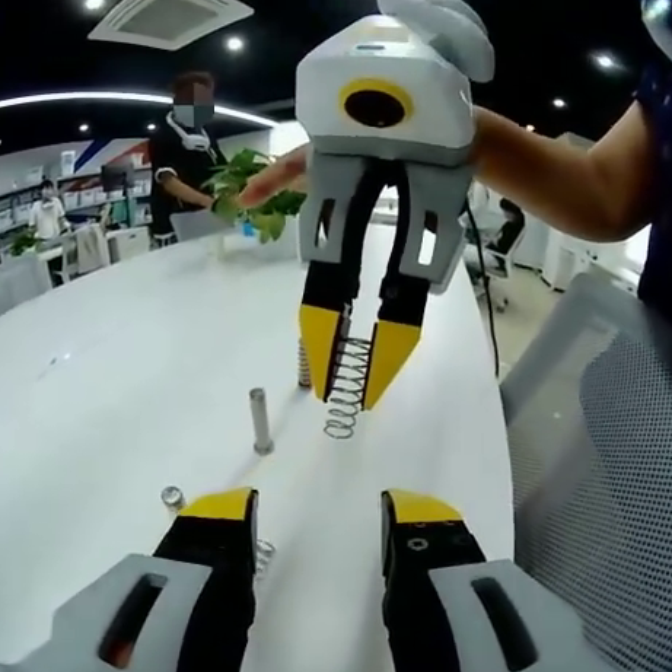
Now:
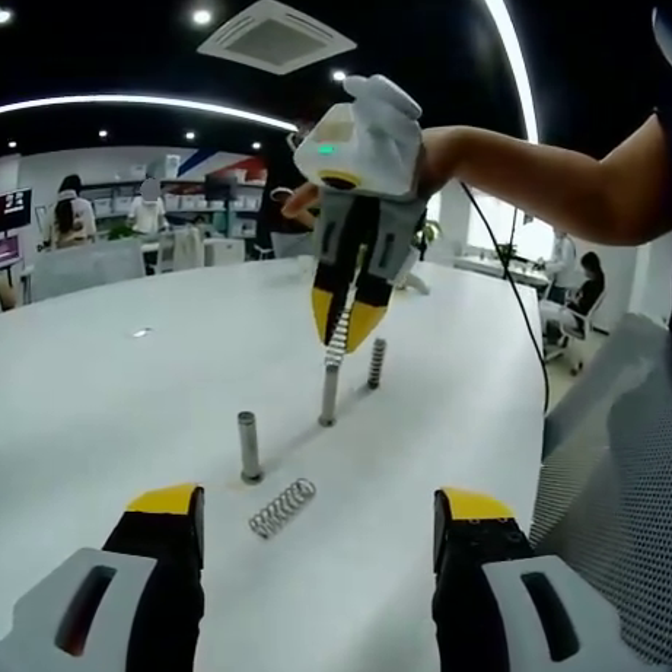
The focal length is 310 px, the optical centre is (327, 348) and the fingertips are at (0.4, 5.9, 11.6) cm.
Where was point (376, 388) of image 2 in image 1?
[309, 389]
